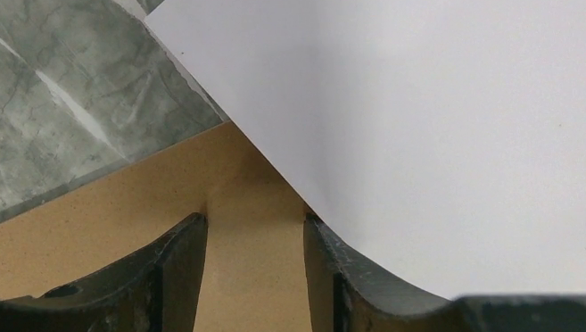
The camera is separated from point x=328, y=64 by 12.6 centimetres.
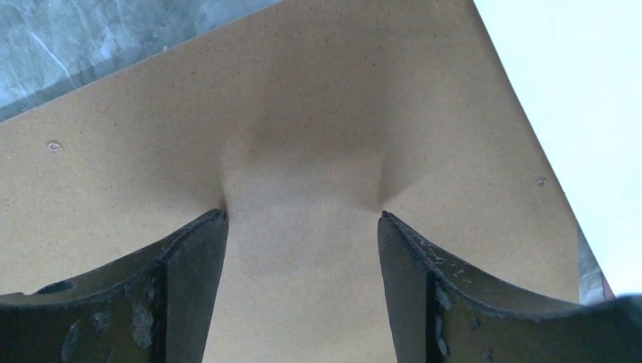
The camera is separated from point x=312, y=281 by 18.1 centimetres.
